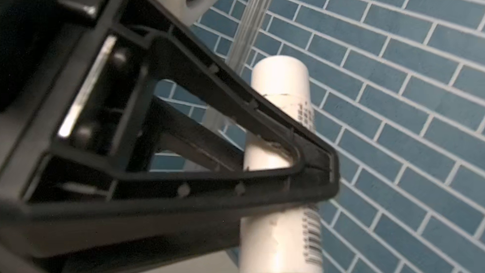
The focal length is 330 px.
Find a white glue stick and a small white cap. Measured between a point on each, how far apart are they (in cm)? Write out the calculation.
White glue stick: pixel (280, 238), depth ≈ 9.2 cm
Small white cap: pixel (280, 74), depth ≈ 12.3 cm
Gap across the image ≈ 4.6 cm
Depth gap = 12.3 − 9.2 = 3.1 cm
Total distance = √(gap across the image² + depth gap²) = √(4.6² + 3.1²) = 5.5 cm
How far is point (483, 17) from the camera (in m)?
0.483
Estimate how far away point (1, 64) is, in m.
0.062
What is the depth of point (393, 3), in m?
0.573
